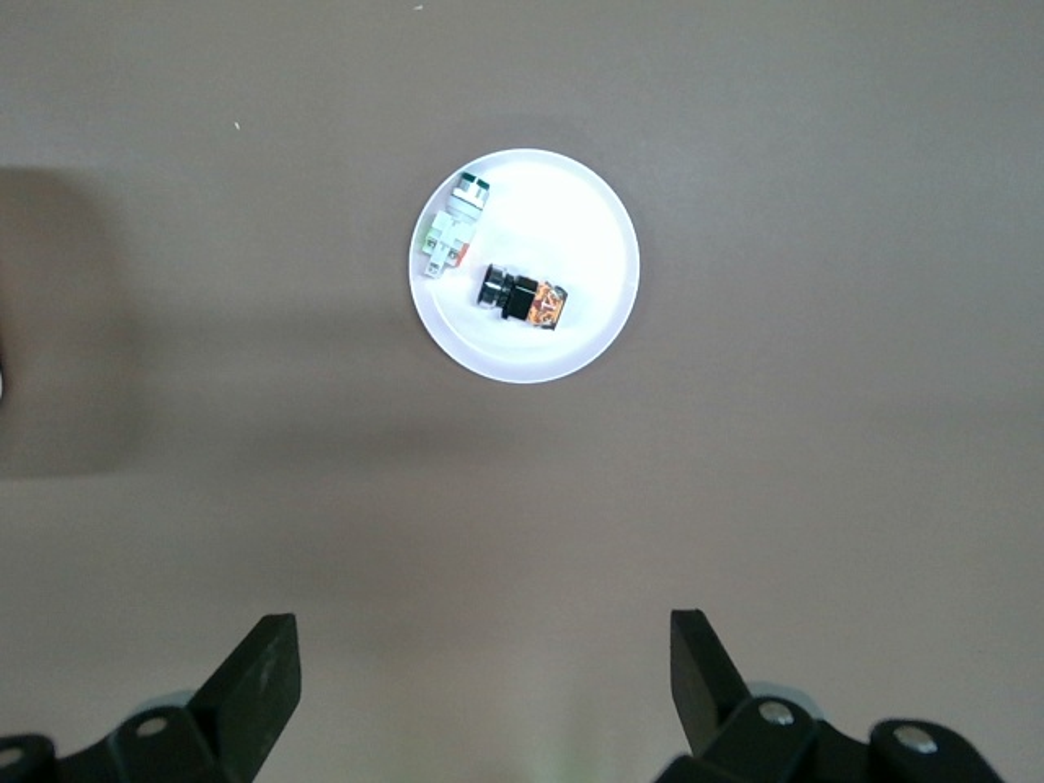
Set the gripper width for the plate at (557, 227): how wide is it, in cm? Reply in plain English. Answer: From the image, the width of the plate at (557, 227) is estimated at 18.3 cm.
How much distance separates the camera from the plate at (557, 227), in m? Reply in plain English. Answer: The plate at (557, 227) has a depth from the camera of 0.511 m.
